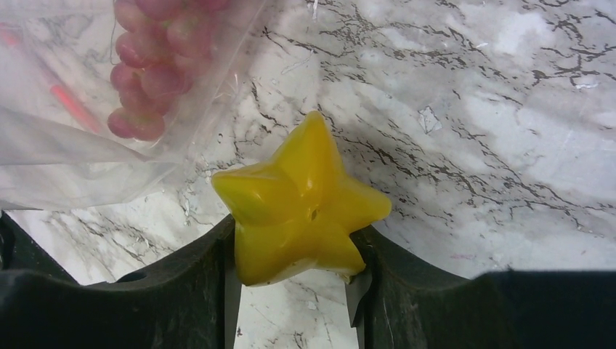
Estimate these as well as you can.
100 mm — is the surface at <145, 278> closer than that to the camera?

Yes

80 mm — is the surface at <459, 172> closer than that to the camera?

No

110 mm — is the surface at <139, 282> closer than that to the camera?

Yes

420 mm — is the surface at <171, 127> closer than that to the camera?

Yes

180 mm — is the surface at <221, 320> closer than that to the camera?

Yes

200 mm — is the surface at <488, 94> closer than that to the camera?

Yes

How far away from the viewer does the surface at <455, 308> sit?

43 mm

